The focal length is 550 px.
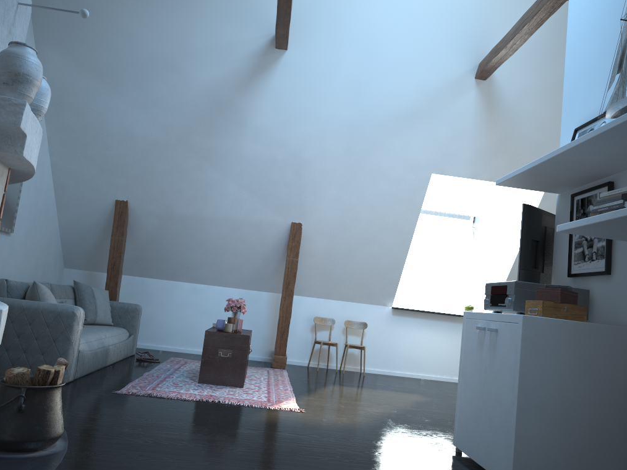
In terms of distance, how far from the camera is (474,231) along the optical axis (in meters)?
14.1

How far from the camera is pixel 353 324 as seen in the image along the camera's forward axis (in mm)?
7633

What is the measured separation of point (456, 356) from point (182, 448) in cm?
562

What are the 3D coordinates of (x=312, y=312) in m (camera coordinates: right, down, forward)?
(-0.01, 1.09, 7.71)

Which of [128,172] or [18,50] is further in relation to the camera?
[128,172]

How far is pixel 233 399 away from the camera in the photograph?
4.48m

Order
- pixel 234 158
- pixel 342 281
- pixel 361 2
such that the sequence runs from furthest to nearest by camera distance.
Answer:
pixel 342 281
pixel 234 158
pixel 361 2

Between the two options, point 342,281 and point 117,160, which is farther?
point 342,281

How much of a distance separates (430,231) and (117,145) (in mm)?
9284

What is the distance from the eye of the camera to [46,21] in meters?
5.70

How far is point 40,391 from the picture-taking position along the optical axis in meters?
2.65

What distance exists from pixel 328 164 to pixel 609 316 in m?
3.98

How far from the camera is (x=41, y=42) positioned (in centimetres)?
582

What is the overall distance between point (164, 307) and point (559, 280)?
5371 millimetres

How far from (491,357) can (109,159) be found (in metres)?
5.10

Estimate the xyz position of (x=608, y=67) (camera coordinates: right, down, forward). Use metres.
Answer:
(1.88, -1.07, 3.49)

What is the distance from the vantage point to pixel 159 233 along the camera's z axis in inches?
282

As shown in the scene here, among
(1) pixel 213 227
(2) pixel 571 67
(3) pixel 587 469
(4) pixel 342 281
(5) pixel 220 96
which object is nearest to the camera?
(3) pixel 587 469

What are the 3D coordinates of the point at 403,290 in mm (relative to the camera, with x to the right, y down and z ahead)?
(3945, 2440, 24041)

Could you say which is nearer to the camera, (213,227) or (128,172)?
(128,172)

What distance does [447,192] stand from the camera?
752cm

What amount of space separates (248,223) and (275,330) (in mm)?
1617

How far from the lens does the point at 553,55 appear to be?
5854mm
